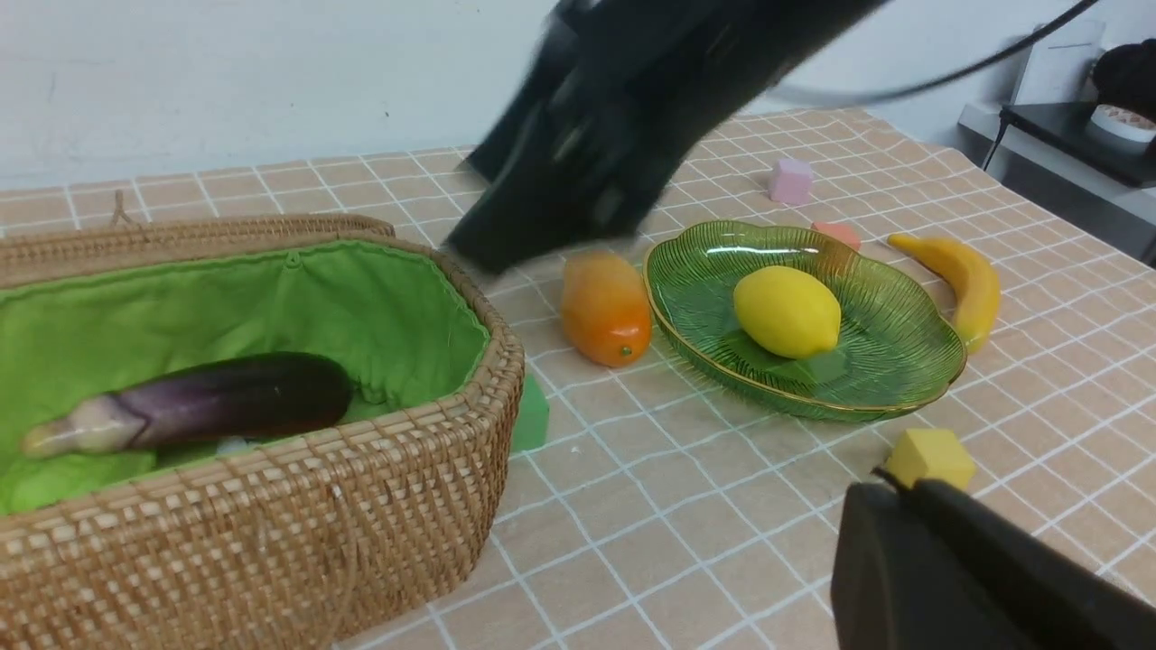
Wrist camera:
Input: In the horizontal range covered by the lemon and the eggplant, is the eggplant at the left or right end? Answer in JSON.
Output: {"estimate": "left"}
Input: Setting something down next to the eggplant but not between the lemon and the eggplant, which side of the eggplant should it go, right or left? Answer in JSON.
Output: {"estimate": "left"}
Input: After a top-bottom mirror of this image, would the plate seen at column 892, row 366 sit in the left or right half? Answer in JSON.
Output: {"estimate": "right"}
